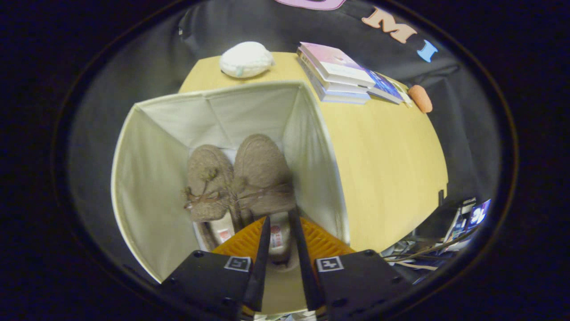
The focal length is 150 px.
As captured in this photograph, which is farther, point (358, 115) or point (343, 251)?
point (358, 115)

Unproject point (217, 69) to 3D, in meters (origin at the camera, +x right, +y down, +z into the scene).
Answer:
(-0.226, -0.357, 0.327)

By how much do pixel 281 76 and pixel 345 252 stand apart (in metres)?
0.457

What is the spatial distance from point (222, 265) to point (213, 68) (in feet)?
1.815

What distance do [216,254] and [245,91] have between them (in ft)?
0.521

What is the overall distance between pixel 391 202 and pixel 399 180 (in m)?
0.077

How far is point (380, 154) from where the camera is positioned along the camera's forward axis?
329 mm

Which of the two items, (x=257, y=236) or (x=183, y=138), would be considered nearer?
(x=257, y=236)

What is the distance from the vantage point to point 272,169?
19.7cm

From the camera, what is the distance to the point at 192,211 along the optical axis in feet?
0.542

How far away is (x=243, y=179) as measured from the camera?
0.190 metres

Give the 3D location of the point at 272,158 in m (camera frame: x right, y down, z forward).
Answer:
(-0.022, -0.013, 0.202)

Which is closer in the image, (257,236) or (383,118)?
(257,236)

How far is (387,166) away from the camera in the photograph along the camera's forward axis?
32.0 centimetres

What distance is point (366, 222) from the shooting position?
26.0 cm

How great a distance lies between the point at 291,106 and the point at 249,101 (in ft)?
0.160

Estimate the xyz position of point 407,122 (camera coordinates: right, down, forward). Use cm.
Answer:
(48.9, -20.6, 42.3)

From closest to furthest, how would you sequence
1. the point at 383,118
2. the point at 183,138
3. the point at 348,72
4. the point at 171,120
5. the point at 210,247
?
1. the point at 171,120
2. the point at 210,247
3. the point at 183,138
4. the point at 348,72
5. the point at 383,118

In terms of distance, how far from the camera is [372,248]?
0.240 metres

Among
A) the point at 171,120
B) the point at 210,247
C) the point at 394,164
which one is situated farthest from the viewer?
the point at 394,164

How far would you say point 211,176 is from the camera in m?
0.185

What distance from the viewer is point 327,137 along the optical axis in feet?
0.344

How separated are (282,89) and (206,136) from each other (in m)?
0.140
